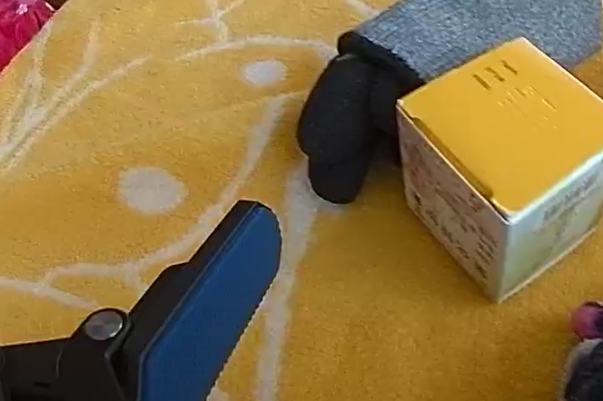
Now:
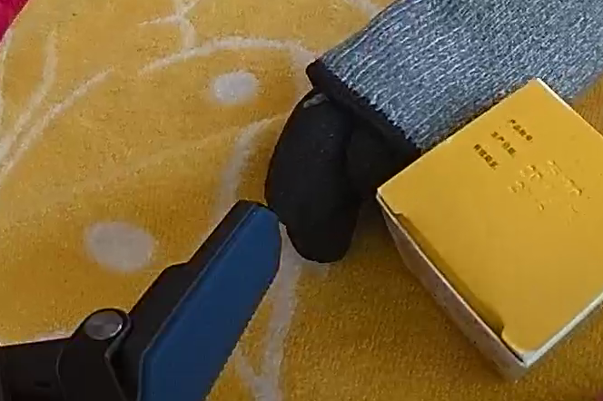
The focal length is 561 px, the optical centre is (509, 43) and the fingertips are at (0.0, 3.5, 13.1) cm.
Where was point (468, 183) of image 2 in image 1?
[467, 98]
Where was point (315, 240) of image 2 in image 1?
[335, 175]
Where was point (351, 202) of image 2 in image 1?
[369, 142]
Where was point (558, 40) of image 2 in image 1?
[539, 24]
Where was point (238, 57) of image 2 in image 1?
[267, 50]
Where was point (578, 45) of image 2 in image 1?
[554, 30]
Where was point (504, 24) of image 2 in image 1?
[497, 8]
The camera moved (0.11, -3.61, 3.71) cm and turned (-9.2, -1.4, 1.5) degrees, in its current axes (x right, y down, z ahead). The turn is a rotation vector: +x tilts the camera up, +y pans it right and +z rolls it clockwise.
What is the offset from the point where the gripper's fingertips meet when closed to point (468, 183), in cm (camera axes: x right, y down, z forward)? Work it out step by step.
Same point in image 1: (467, 98)
Lens distortion: small
With the camera's turn undone = (467, 98) rotated by (9.2, 1.4, -1.5) degrees = (481, 9)
Disparity in y = 9 - 183 = -174 px
Pixels from centre = 9 - 43 = -34 px
Depth = (focal length × move down - pixels from centre × move ahead) / disparity = (561 × (-3.61) - (-34) × 3.71) / (-174) = (-2025.21 - (-126.14)) / (-174) = -1899.07 / (-174) = 10.9 cm
Right of the camera = (x - centre x) × depth / focal length = (468 - 509) × 10.9 / 561 = -0.8 cm
Down from the camera = (y - centre y) × depth / focal length = (183 - 43) × 10.9 / 561 = 2.7 cm
Offset = (right, down, depth) - fingertips = (-0.8, 2.7, 10.9) - (0.0, 3.5, 13.1) = (-0.8, -0.8, -2.2) cm
Between the fingers? maybe
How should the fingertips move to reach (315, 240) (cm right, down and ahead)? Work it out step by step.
Same point in image 1: (335, 175)
Lens distortion: significant, but it mostly cancels in the depth
With the camera's turn undone = (335, 175) rotated by (9.2, 1.4, -1.5) degrees = (356, 86)
Disparity in y = 86 - 240 = -154 px
Pixels from centre = 86 - 43 = 43 px
Depth = (focal length × move down - pixels from centre × move ahead) / disparity = (561 × (-3.61) - 43 × 3.71) / (-154) = (-2025.21 - 159.53) / (-154) = -2184.74 / (-154) = 14.2 cm
Right of the camera ≈ -5.4 cm
Down from the camera ≈ 5.5 cm
Offset = (right, down, depth) - fingertips = (-5.4, 5.5, 14.2) - (0.0, 3.5, 13.1) = (-5.4, 2.0, 1.1) cm
Between the fingers? no
